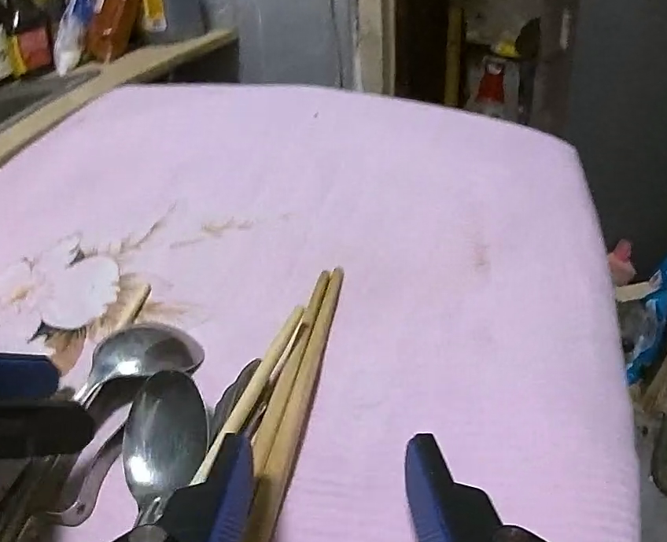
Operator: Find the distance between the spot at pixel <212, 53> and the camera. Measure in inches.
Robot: Approximately 30.8 inches
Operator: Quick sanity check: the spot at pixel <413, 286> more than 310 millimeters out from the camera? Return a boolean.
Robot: False
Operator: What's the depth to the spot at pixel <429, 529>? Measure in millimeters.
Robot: Approximately 90 millimeters
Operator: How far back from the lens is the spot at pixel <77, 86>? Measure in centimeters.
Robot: Approximately 56.5 centimeters
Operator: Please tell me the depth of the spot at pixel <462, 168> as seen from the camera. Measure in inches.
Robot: Approximately 11.6 inches
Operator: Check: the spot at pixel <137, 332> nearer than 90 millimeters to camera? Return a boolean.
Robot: False
